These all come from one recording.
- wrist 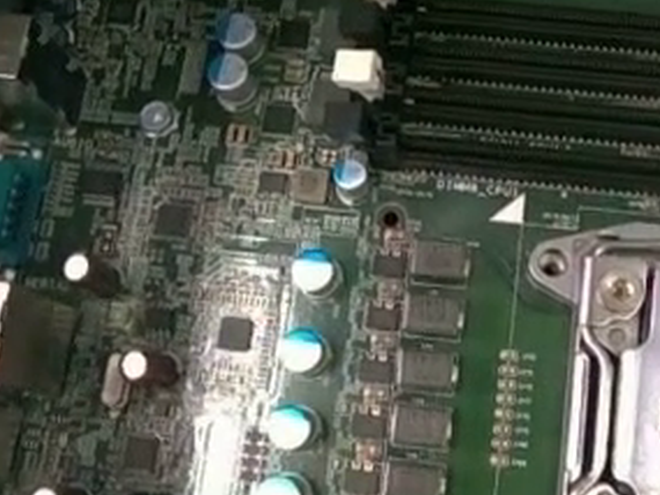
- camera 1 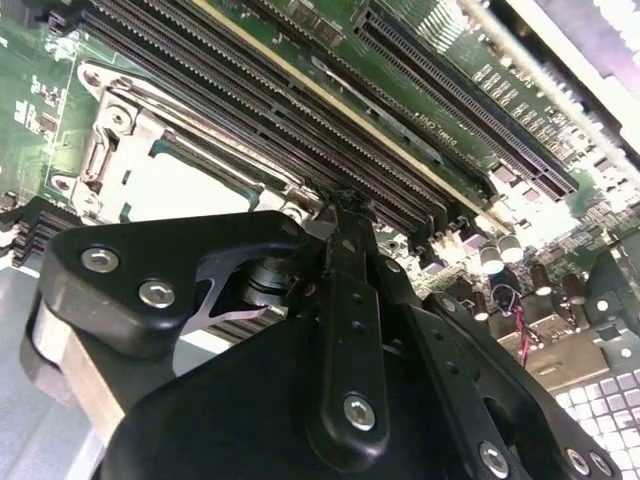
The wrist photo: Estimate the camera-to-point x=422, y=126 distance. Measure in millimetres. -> 183
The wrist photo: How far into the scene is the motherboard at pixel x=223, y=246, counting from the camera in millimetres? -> 183
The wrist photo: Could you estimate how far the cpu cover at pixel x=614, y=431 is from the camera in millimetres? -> 160
